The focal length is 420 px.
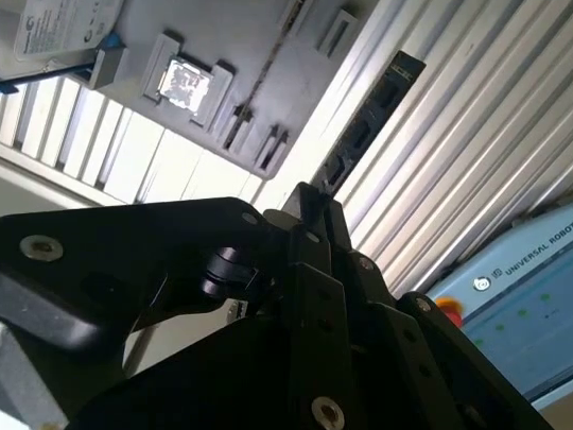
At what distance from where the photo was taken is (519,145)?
0.374 metres

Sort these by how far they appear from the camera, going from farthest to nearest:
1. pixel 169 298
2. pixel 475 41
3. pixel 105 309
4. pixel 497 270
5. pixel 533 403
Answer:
pixel 533 403 > pixel 497 270 > pixel 475 41 > pixel 169 298 > pixel 105 309

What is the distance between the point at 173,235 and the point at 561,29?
37.5 centimetres

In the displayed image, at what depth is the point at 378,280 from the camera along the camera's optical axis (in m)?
0.117

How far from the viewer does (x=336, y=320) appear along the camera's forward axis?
8.4cm

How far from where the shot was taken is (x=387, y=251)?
431mm

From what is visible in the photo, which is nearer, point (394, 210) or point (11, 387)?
point (11, 387)

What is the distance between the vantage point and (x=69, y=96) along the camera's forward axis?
1.233ft

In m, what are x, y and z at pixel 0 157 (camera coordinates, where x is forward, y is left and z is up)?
(0.412, 0.276, 0.055)

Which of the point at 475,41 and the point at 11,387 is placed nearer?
the point at 11,387

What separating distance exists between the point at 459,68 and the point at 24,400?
14.57 inches

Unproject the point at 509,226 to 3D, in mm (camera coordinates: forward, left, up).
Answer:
(412, -224, -12)

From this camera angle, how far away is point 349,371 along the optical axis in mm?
72

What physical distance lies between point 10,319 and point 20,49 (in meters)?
0.232

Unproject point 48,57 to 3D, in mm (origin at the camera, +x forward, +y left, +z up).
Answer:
(273, 152, 100)

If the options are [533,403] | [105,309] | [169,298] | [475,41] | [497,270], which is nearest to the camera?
[105,309]

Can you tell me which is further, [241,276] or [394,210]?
[394,210]

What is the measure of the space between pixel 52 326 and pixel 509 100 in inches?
15.30

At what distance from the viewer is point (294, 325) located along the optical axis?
7.7 cm

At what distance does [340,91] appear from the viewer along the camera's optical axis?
1.187ft

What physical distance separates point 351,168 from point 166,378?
0.105 m

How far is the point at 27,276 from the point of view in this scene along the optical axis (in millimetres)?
66

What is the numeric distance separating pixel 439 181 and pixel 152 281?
35.6 cm
